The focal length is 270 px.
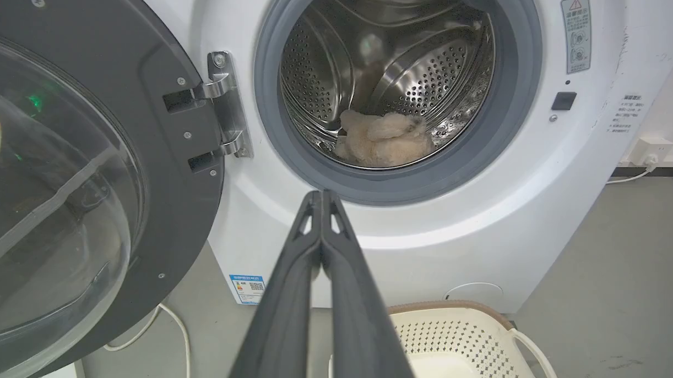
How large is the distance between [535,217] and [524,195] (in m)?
0.046

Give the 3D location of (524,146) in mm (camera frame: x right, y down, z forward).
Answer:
(250, -57, 359)

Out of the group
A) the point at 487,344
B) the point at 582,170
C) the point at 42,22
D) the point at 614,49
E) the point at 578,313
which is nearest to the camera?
the point at 42,22

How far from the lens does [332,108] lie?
2.392 feet

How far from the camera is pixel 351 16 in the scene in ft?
1.958

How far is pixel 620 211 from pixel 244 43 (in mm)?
1170

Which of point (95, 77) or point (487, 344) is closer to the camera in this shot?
point (95, 77)

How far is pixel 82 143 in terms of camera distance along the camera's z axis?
0.220 meters

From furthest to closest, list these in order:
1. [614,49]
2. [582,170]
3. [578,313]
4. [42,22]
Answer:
[578,313]
[582,170]
[614,49]
[42,22]

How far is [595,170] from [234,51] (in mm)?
486

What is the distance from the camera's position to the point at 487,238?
17.15 inches

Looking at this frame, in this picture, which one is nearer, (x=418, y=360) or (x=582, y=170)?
(x=582, y=170)

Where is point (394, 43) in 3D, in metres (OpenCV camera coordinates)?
(0.137, -0.352, 0.638)

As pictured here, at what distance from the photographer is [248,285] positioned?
1.833 feet

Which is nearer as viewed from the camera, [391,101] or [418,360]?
[418,360]

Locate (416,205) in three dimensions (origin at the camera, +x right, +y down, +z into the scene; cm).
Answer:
(12.5, 2.6, 43.1)

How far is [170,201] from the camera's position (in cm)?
30.7

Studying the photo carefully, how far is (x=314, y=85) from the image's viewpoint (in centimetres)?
69.0

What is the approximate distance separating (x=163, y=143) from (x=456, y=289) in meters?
0.542

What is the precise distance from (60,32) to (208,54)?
5.34 inches

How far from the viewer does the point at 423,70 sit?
0.675 m

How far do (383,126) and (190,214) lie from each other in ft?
1.212

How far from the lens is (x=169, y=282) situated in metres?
0.357
